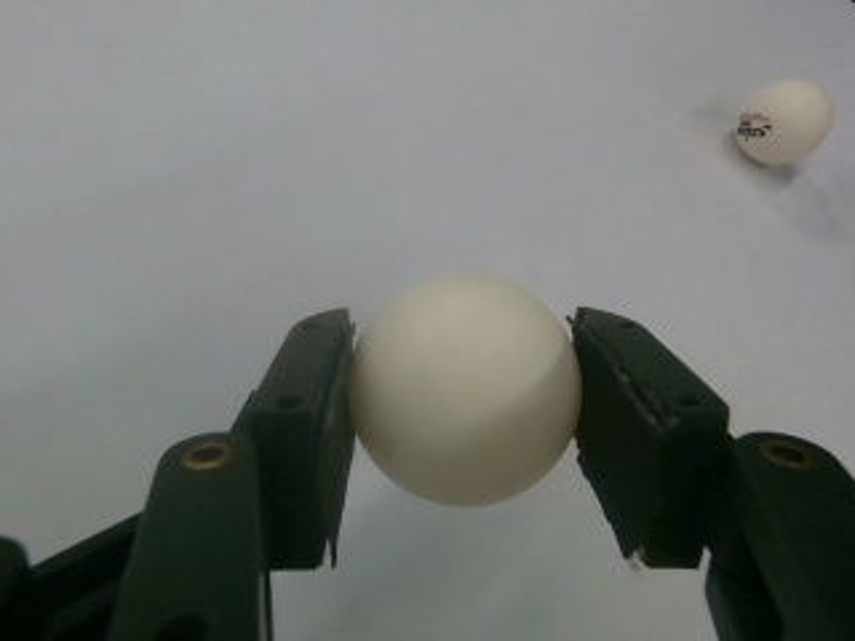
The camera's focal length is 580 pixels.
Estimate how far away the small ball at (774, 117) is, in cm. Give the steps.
True size ≈ 3.9 cm
Edge pixels: (746, 103), (822, 142)
Size in the image = √((822 − 746)² + (142 − 103)²) = 85 px
Distance = focal length × true size ÷ size in the image = 580 × 3.9 ÷ 85 = 26.6 cm
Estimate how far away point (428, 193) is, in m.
0.24
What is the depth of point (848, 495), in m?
0.06
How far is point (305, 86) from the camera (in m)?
0.25
